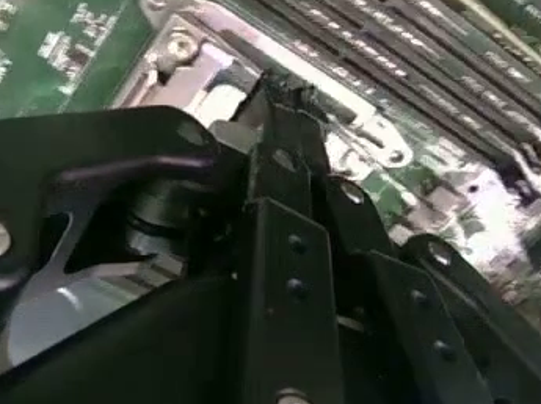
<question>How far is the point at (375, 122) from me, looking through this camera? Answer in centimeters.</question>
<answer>20.2 cm from the camera.</answer>
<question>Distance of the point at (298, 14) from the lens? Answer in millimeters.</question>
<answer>The depth is 177 mm.</answer>
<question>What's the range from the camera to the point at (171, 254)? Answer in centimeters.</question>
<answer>Roughly 11.1 cm.</answer>
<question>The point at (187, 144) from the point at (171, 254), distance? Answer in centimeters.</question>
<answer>Estimated: 2.0 cm.</answer>
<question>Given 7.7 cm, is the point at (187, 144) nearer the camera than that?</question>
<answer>no</answer>
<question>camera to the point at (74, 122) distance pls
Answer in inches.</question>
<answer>It's roughly 3.8 in from the lens.</answer>
